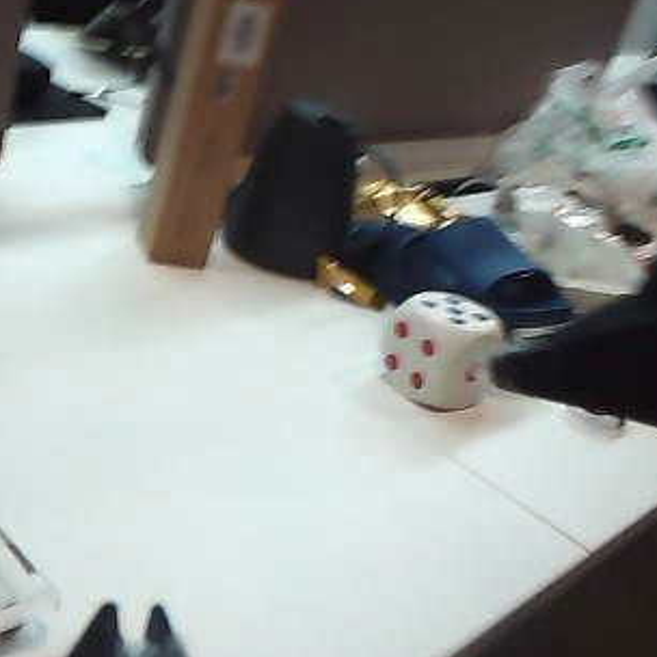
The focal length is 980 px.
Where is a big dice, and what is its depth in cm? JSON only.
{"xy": [444, 336], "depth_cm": 85.9}
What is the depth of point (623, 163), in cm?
145.8
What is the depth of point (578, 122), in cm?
156.4
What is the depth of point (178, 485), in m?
0.70
